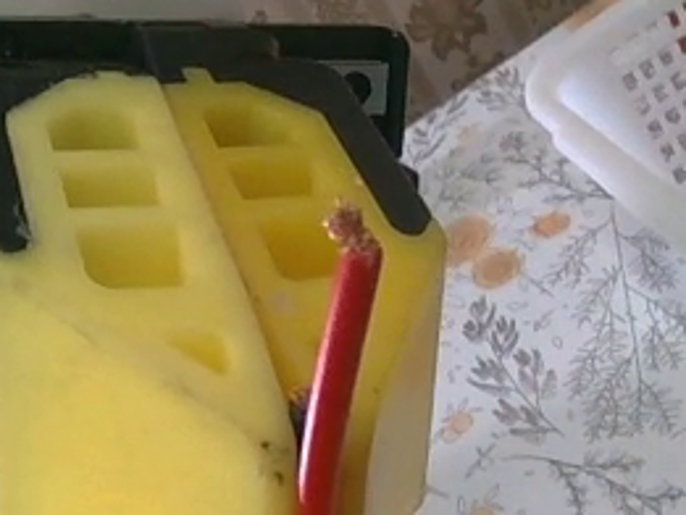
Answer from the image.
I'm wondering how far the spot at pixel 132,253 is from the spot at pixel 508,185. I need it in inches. 21
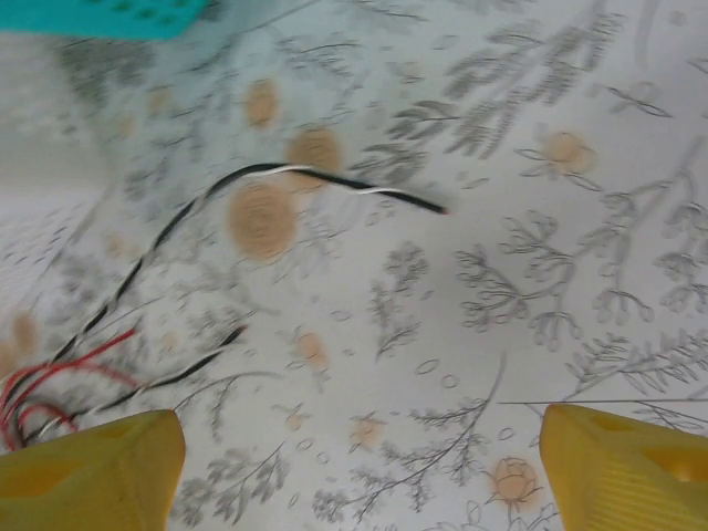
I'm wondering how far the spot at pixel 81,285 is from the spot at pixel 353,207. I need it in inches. 8
